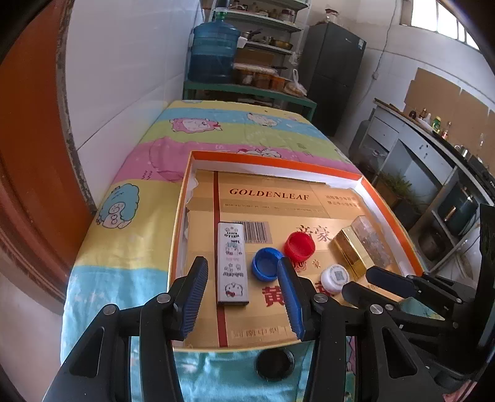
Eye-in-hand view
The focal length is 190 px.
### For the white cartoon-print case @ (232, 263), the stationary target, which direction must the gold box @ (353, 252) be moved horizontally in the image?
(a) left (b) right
a

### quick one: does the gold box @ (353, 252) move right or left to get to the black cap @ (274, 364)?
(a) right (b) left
b

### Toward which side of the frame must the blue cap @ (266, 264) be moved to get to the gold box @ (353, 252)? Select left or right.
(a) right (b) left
a

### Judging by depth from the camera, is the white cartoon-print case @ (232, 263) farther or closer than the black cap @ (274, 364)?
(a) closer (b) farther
b

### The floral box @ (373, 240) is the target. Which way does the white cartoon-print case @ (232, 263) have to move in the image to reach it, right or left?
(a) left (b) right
b

